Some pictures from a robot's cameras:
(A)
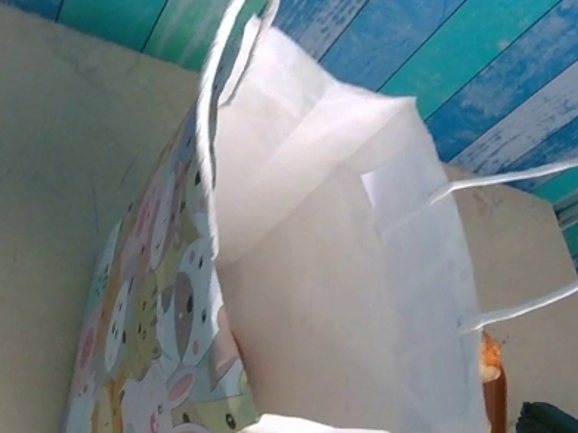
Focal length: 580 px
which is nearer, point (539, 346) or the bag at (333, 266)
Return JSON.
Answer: {"estimate": "bag at (333, 266)"}
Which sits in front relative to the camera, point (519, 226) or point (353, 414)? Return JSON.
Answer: {"estimate": "point (353, 414)"}
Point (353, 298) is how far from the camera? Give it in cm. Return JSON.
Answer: {"estimate_cm": 35.1}
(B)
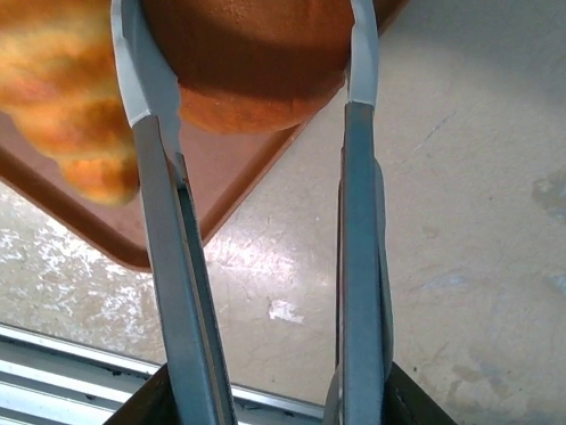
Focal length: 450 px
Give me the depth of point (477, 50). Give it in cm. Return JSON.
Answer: {"estimate_cm": 21.7}
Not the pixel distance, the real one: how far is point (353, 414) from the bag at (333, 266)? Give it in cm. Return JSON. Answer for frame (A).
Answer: {"estimate_cm": 9.5}
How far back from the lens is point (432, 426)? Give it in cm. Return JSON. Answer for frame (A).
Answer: {"estimate_cm": 26.9}
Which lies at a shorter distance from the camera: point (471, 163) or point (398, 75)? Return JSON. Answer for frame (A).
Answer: {"estimate": "point (398, 75)"}
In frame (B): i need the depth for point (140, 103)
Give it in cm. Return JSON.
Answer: {"estimate_cm": 10.9}
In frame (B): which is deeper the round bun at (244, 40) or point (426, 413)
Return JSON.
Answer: {"estimate": "round bun at (244, 40)"}
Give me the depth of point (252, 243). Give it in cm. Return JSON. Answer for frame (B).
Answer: {"estimate_cm": 24.9}
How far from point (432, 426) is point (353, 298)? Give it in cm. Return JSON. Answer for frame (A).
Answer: {"estimate_cm": 9.8}
